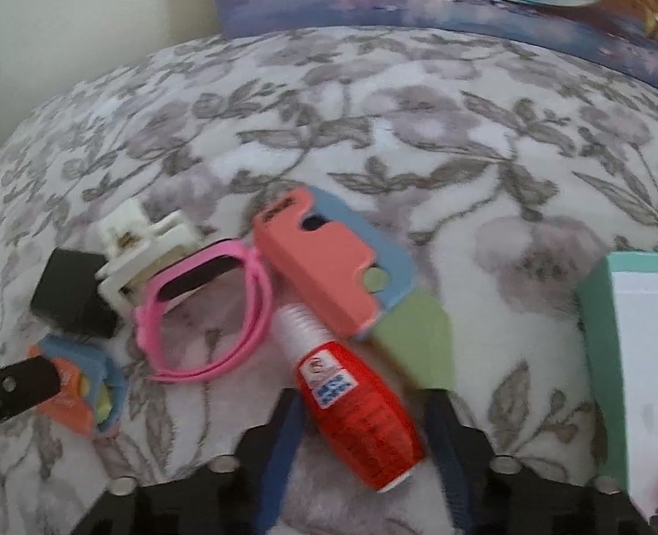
[request] I'd like the distance from the camera to point (x=439, y=354).
A: 18 centimeters
B: 27 centimeters
C: 12 centimeters
[reply] C
[request] How much is the distance from point (x=397, y=409) to point (x=327, y=128)?
A: 28 centimeters
B: 17 centimeters
[reply] B
[request] point (x=137, y=50) vs point (x=393, y=380), which is further away
A: point (x=137, y=50)
B: point (x=393, y=380)
[reply] A
[request] Does the camera see point (x=341, y=169) from a shorter distance than point (x=397, y=409)?
A: No
B: Yes
[reply] A
[request] How far is point (x=372, y=393) from where the picture was taken?
A: 3 centimeters
B: 4 centimeters
C: 7 centimeters
D: 11 centimeters
[reply] D
[request] what is distance of point (x=327, y=128) to the camera
A: 4 centimeters
B: 21 centimeters
C: 7 centimeters
D: 12 centimeters
[reply] B
[request] Could you tell me how far apart point (x=137, y=50) and point (x=439, y=354) really are?
A: 59 centimeters
B: 210 centimeters
C: 31 centimeters
D: 111 centimeters
[reply] A
